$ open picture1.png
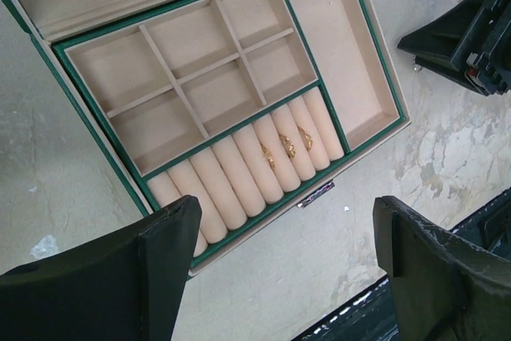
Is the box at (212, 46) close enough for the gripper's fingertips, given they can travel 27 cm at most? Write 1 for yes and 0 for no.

1

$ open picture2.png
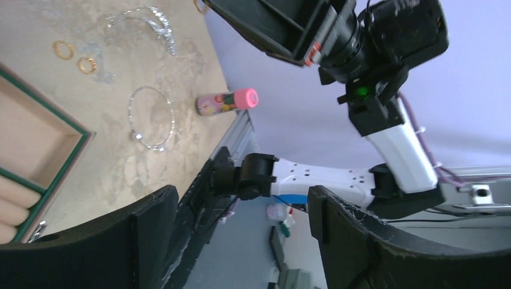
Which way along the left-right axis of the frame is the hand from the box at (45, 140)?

Right.

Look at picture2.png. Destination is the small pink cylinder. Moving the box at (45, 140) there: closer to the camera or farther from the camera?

Farther.

